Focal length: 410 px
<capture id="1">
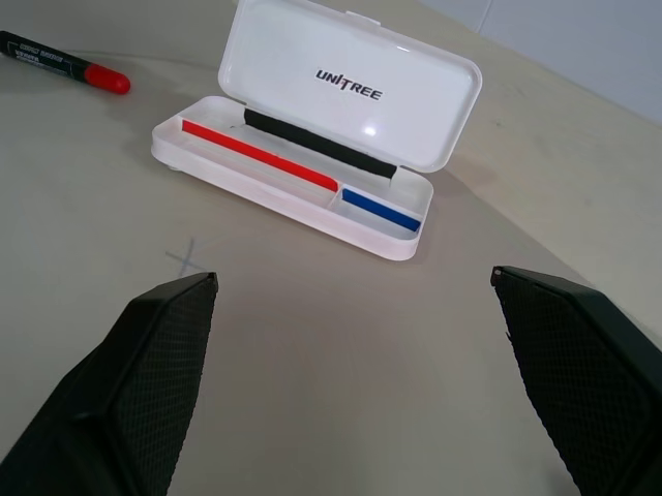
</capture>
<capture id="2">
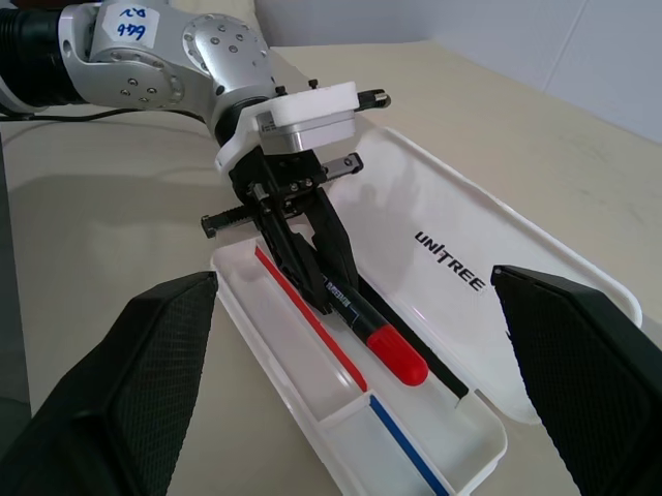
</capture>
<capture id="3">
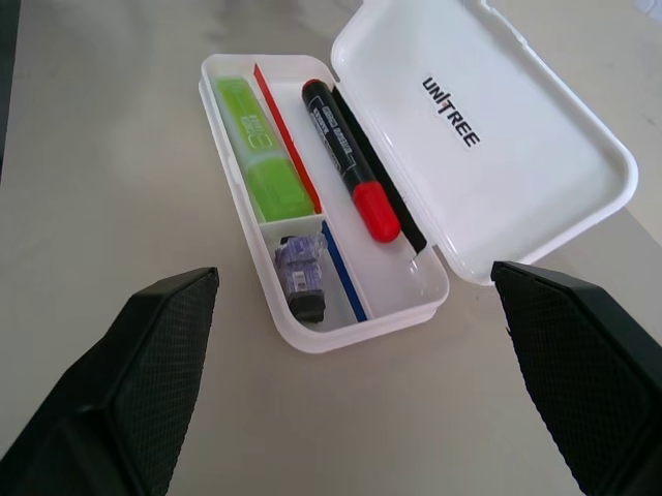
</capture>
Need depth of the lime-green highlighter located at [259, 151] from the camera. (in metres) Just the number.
0.223

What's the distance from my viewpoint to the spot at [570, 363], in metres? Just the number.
0.071

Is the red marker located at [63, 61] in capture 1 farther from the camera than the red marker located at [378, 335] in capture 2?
yes

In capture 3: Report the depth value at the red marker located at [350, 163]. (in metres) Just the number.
0.236

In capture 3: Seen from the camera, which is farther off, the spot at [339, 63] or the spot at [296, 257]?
spot at [339, 63]

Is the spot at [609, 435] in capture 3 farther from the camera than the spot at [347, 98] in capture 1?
no

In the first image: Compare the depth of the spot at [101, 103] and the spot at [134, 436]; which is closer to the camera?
spot at [134, 436]

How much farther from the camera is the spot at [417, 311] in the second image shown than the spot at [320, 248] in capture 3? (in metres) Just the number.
0.048

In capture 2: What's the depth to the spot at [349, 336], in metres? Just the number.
0.257

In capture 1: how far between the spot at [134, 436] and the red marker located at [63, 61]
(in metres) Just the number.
0.367

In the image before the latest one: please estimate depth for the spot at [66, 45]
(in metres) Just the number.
0.232

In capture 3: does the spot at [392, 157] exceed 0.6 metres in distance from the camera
no

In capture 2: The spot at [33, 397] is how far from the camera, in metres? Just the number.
0.206

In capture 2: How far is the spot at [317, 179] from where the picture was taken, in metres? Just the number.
0.243

